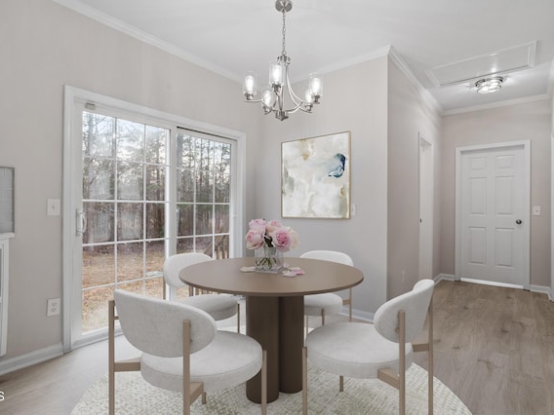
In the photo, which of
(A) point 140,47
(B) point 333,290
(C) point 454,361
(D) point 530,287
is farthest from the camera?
(D) point 530,287

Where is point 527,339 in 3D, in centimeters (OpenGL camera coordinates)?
(212, -112, -268)

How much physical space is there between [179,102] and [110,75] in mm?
669

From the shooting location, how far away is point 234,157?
3.90m

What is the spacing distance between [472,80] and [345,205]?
87.0 inches

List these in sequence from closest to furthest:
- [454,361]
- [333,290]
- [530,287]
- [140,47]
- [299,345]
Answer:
[333,290], [299,345], [454,361], [140,47], [530,287]

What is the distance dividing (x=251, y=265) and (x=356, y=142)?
183 cm

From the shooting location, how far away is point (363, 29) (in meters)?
2.76

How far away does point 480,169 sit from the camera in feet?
15.6

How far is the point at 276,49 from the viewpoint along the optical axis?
3095 mm

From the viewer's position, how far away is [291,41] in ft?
9.71

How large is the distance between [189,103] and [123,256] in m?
1.61

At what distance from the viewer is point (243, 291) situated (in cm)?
150

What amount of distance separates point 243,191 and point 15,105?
7.24 feet

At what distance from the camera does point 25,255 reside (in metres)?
2.24

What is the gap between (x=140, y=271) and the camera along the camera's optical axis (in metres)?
2.98

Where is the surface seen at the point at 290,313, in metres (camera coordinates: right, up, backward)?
(0.08, -0.61, -1.86)

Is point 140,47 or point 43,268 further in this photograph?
point 140,47

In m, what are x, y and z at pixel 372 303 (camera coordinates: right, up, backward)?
(0.94, -0.95, -3.18)

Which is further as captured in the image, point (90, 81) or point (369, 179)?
point (369, 179)

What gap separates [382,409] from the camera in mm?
1717

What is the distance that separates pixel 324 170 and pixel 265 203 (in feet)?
2.96
